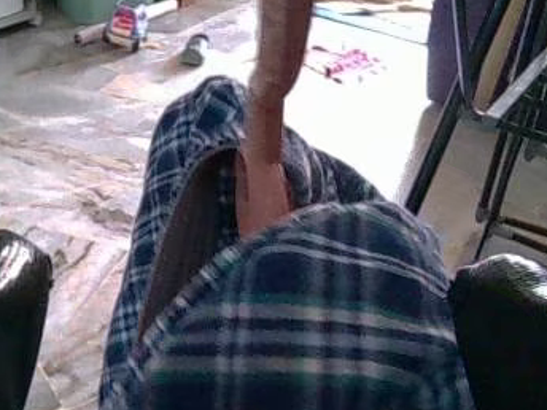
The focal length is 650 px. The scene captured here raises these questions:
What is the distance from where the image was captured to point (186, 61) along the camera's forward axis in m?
1.85

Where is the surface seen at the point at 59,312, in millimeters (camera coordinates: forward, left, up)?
(1052, 362, -180)

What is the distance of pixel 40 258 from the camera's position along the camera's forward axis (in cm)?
9.1

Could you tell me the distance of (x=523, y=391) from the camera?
0.09 metres

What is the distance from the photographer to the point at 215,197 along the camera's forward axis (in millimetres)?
155

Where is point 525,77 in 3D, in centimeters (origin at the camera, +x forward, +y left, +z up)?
(80.2, -28.5, 14.5)

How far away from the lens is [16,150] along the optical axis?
1.43m

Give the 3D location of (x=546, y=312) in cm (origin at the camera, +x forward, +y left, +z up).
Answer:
(8.4, -3.3, -1.3)

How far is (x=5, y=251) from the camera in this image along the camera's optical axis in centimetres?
8.4

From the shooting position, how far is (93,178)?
1.36m

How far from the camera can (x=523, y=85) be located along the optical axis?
78.9 cm

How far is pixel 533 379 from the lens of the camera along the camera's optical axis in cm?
8.3
